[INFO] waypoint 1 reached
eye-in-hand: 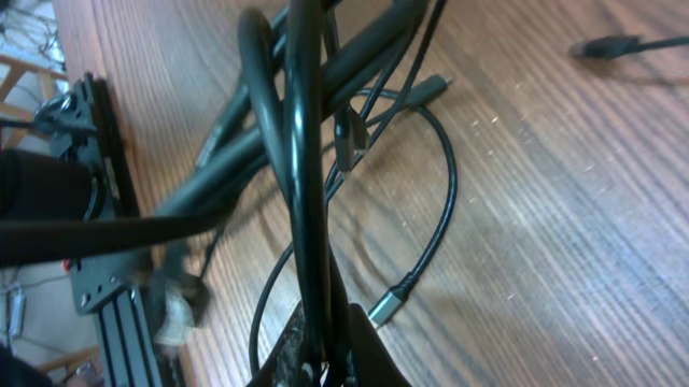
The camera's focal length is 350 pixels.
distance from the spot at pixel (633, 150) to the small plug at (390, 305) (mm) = 148
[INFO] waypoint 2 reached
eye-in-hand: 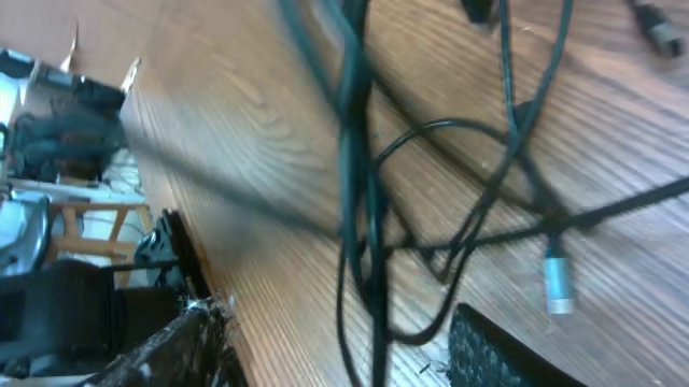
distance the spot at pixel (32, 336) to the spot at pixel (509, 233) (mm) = 339
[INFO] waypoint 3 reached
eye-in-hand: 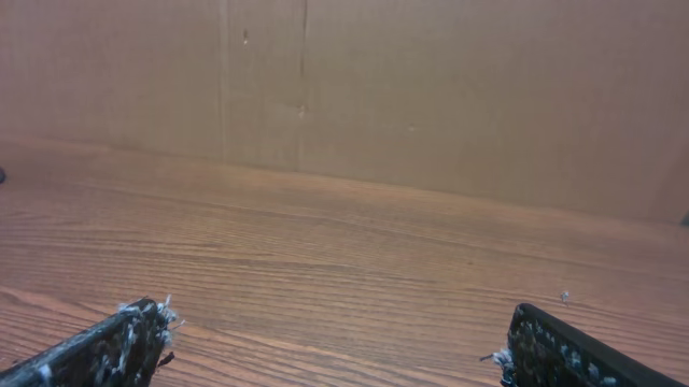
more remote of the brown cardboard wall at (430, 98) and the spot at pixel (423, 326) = brown cardboard wall at (430, 98)
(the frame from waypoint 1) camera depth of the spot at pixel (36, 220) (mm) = 261
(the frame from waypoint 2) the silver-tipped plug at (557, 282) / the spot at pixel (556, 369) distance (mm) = 142
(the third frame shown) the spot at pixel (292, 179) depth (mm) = 617
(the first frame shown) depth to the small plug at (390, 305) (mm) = 204
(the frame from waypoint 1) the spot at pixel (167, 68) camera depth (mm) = 347
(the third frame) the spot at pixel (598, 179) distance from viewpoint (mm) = 577
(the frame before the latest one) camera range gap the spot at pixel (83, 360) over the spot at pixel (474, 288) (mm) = 66
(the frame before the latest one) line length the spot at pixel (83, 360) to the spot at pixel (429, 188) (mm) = 300
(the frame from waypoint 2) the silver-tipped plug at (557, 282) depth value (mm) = 181
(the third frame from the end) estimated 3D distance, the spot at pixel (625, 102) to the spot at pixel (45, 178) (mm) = 384
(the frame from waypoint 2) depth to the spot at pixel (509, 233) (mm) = 201
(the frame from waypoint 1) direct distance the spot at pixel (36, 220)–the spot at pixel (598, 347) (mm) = 367
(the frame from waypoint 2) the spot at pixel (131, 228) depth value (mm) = 2105
